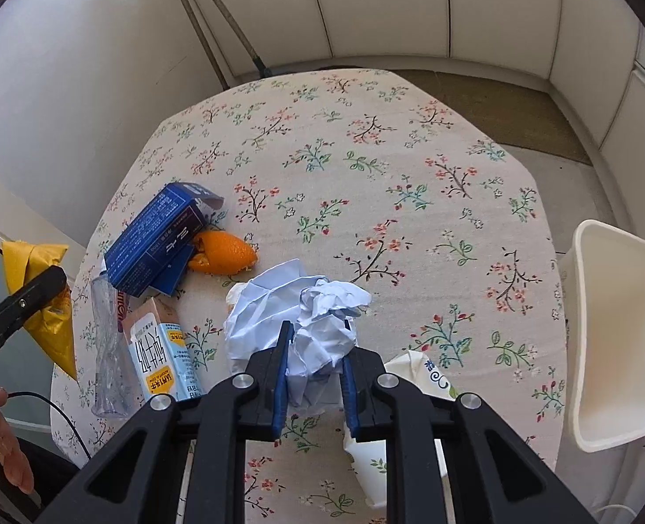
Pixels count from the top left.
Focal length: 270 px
Of the two, the crumpled pale blue paper ball at (x=275, y=297) and the small drink carton at (x=157, y=354), which is closest to the camera? The crumpled pale blue paper ball.
Tell me the distance from the viewpoint to the blue box at (x=157, y=235). Measure in inches. 8.2 in.
At what distance from the camera does the orange peel at (x=223, y=250) appear (inches)? 8.9 in.
From this vantage point, how far off is the spot at pixel (x=251, y=474) (inches)? 6.2 in.
The spot at pixel (x=194, y=167) is how far from the camera (inches)? 12.2 in.
What's the depth of the spot at pixel (x=205, y=347) in this frame (inches)? 8.3 in.
